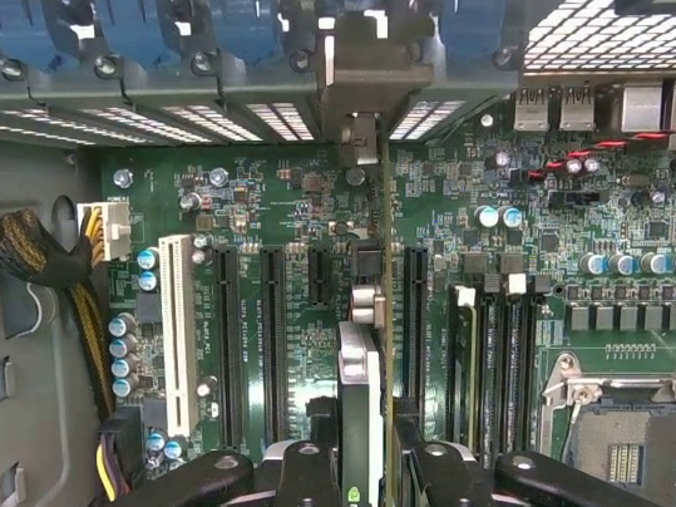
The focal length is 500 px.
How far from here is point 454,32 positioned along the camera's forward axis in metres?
0.090

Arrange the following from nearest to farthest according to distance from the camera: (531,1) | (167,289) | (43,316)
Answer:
(531,1), (43,316), (167,289)

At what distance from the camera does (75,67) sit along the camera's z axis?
10.1cm

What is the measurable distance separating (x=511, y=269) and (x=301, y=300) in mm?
92

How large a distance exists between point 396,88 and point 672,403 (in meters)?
0.206

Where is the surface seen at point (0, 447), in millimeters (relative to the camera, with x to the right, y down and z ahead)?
(-114, 66, 166)

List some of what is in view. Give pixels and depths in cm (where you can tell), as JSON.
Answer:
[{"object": "motherboard", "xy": [639, 226], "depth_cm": 21.2}, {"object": "gpu", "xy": [360, 378]}]

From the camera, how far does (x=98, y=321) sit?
212 mm

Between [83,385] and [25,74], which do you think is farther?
[83,385]

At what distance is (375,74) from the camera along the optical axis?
101 millimetres

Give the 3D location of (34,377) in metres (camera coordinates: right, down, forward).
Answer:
(-0.114, 0.046, 0.183)

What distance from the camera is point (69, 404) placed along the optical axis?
20.5 cm

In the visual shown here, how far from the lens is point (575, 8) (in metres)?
0.113

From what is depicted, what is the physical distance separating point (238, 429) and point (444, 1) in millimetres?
198

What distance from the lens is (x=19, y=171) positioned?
173mm

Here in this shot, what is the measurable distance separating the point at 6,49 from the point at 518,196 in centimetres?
18.6

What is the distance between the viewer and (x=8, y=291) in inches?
6.57

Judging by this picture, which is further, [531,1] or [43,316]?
[43,316]
